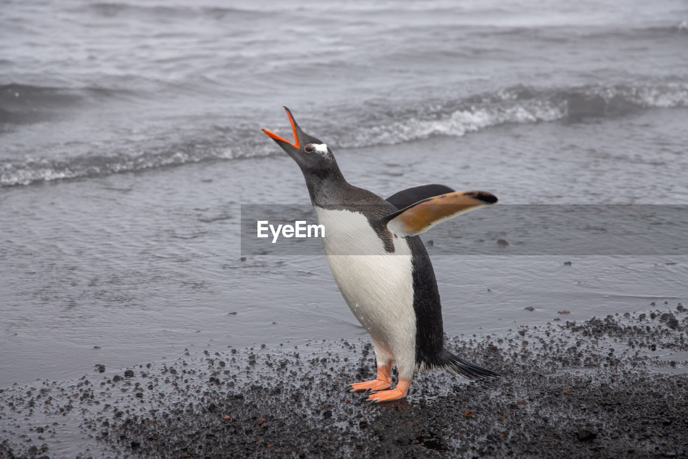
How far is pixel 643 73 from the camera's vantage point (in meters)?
12.5

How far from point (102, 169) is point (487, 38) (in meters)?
10.8

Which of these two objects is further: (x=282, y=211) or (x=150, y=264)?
(x=282, y=211)

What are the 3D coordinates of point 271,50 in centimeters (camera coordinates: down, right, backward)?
(-382, -155, -1470)

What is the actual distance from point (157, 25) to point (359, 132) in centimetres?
1025

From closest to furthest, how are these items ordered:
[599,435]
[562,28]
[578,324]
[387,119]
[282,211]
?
1. [599,435]
2. [578,324]
3. [282,211]
4. [387,119]
5. [562,28]

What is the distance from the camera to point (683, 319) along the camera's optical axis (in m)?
4.23

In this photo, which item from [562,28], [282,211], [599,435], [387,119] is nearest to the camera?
[599,435]

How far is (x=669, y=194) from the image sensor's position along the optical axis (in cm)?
658

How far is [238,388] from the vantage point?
3.51 metres

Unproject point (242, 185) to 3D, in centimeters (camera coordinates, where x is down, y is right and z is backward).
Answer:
(-47, -107, -727)

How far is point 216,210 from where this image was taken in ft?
21.2

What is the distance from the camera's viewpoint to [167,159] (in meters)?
8.01

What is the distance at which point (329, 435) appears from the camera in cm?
310

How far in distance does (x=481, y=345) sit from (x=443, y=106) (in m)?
6.88

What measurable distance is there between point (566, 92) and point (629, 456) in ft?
30.1

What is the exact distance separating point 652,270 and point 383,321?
264 centimetres

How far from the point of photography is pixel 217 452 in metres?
2.95

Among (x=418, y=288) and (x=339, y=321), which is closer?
(x=418, y=288)

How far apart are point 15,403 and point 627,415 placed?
2.92m

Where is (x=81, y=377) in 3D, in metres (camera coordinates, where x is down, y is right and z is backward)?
(0.78, -1.38, -3.63)

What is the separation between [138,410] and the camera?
3.29m

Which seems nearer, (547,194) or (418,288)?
(418,288)
